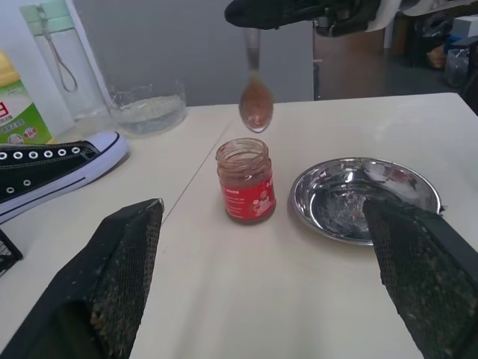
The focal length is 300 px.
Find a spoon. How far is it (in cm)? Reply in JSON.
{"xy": [256, 106], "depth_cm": 23.4}
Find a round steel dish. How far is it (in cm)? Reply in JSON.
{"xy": [329, 194], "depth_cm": 32.7}
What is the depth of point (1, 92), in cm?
43.1
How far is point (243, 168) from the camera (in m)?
0.280
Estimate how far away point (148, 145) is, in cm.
54.0
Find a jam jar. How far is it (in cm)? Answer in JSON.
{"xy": [244, 164], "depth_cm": 27.8}
